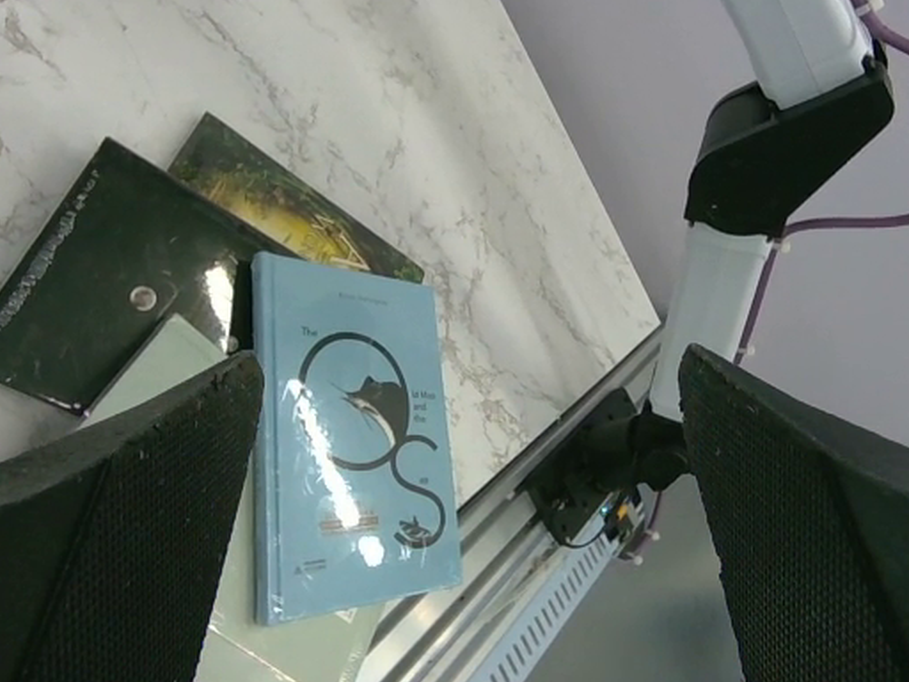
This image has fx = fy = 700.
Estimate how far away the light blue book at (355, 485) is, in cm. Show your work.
Actual size ≈ 21.2 cm
Edges: (348, 271), (359, 605)
Size in the image = √((359 - 348)² + (605 - 271)²) = 334 px
Depth = focal length · actual size / size in the image = 700 · 21.2 / 334 = 44.4 cm
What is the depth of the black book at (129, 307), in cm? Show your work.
Actual size ≈ 14.6 cm
Edges: (66, 409), (200, 197)
Size in the image = √((200 - 66)² + (409 - 197)²) = 251 px
Depth = focal length · actual size / size in the image = 700 · 14.6 / 251 = 40.7 cm
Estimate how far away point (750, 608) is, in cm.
10.9
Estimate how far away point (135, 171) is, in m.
0.418
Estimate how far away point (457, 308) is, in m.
0.637
